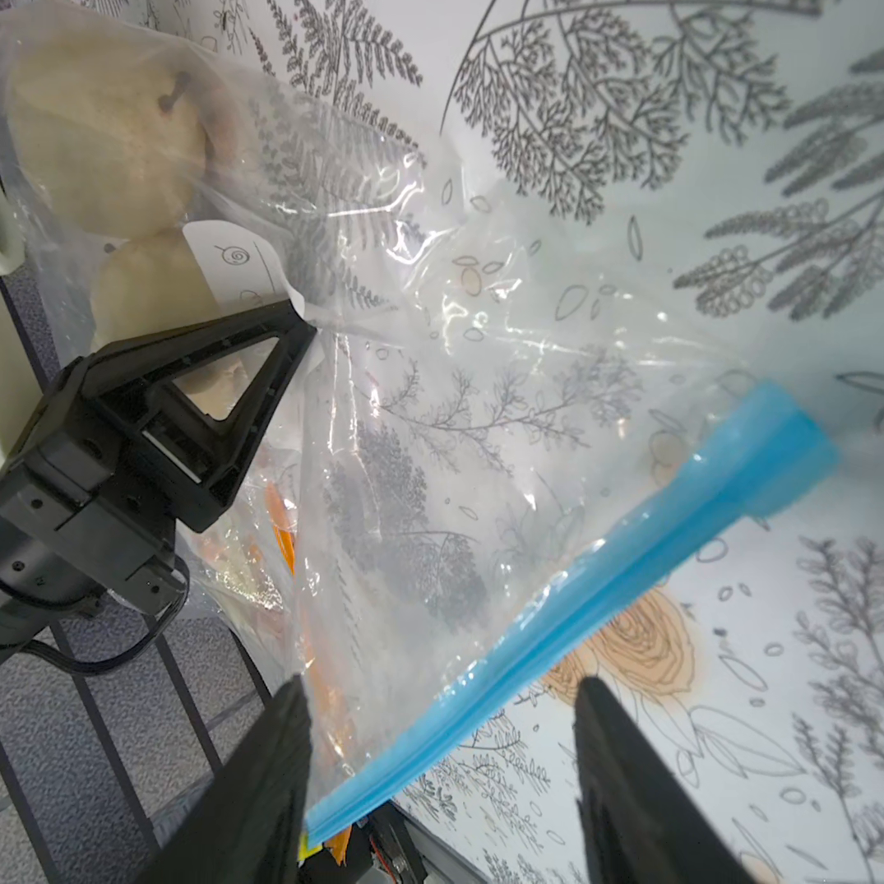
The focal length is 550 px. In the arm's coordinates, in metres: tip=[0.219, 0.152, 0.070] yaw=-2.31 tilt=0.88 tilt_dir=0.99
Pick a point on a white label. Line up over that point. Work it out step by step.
White label: pixel (237, 258)
Where the gripper would land: (645, 528)
Error right in the image ≈ -0.167 m
Error up in the image ≈ 0.018 m
Image right, in the arm's axes = (cos(yaw), sin(yaw)) = (cos(-2.31), sin(-2.31)) = (-0.674, -0.739)
Image up, in the arm's axes = (-sin(yaw), cos(yaw)) = (0.739, -0.674)
Move = error right × image right + error up × image up = -0.167 × (-0.674, -0.739) + 0.018 × (0.739, -0.674) = (0.126, 0.111) m
Target = tip + move = (0.219, 0.152) + (0.126, 0.111) = (0.345, 0.263) m
Length of the move = √(0.126² + 0.111²) = 0.168 m
Lined up before moving (within 0.02 m)? 0.168 ≥ 0.02, so no
